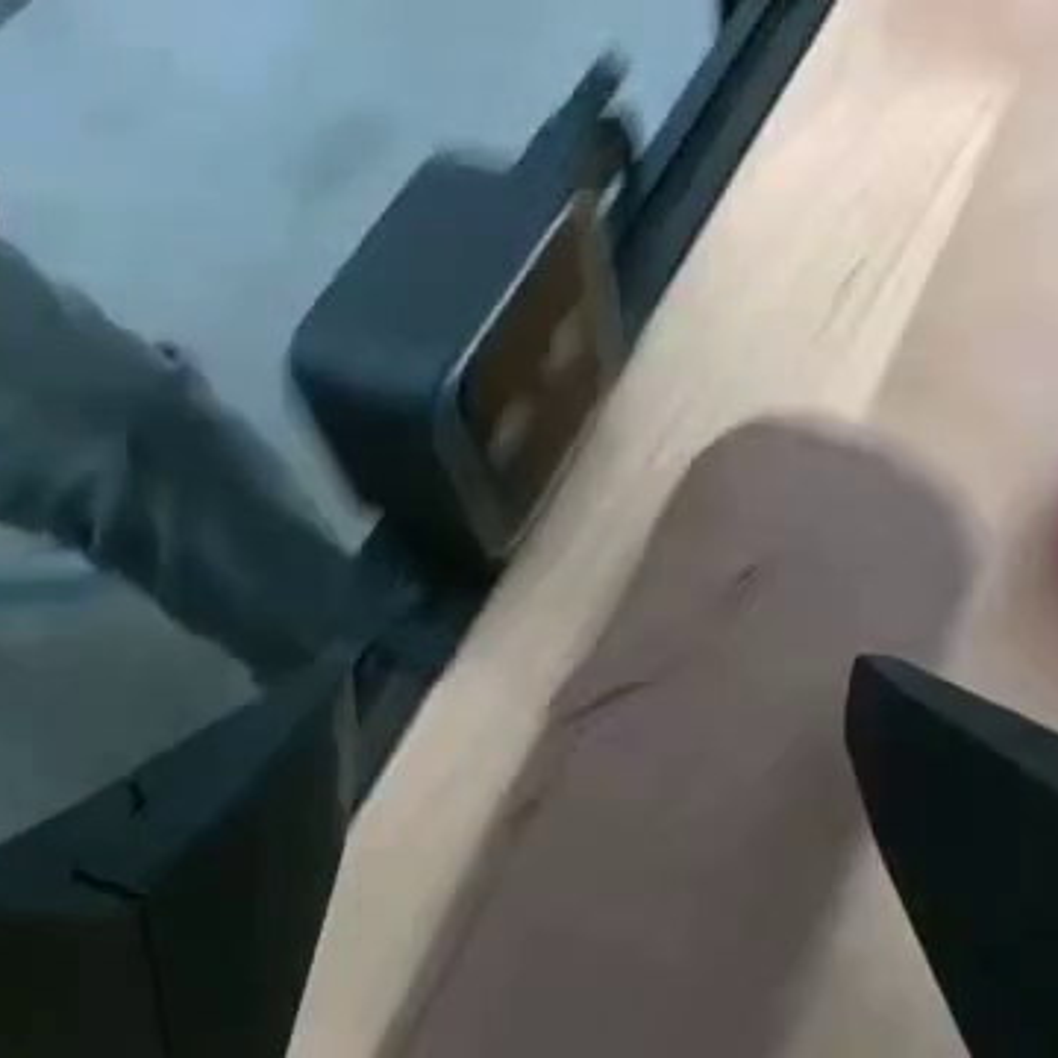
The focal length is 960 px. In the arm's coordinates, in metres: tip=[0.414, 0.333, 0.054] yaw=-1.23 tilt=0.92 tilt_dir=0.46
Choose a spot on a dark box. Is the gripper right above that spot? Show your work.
Dark box: pixel (477, 351)
Where the gripper would land: (618, 783)
Offset right in the image ≈ -0.013 m
Offset up in the image ≈ 0.045 m
Image right, in the arm's axes = (cos(yaw), sin(yaw)) = (cos(-1.23), sin(-1.23)) = (0.334, -0.942)
Image up, in the arm's axes = (-sin(yaw), cos(yaw)) = (0.942, 0.334)
Move = offset right * image right + offset up * image up = -0.013 * (0.334, -0.942) + 0.045 * (0.942, 0.334) = (0.038, 0.027) m
Target = tip + move = (0.414, 0.333) + (0.038, 0.027) = (0.452, 0.360) m
Length of the move = sqrt(0.038^2 + 0.027^2) = 0.047 m
Lined up (within 0.02 m)? 0.047 >= 0.02, so no
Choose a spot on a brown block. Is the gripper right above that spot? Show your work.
Brown block: pixel (695, 706)
Where the gripper would land: (618, 783)
Offset right in the image ≈ 0.012 m
Offset up in the image ≈ 0.010 m
Image right, in the arm's axes = (cos(yaw), sin(yaw)) = (cos(-1.23), sin(-1.23)) = (0.334, -0.942)
Image up, in the arm's axes = (-sin(yaw), cos(yaw)) = (0.942, 0.334)
Move = offset right * image right + offset up * image up = 0.012 * (0.334, -0.942) + 0.010 * (0.942, 0.334) = (0.013, -0.008) m
Target = tip + move = (0.414, 0.333) + (0.013, -0.008) = (0.427, 0.325) m
Length of the move = sqrt(0.013^2 + (-0.008)^2) = 0.015 m
Lined up (within 0.02 m)? 0.015 < 0.02, so yes
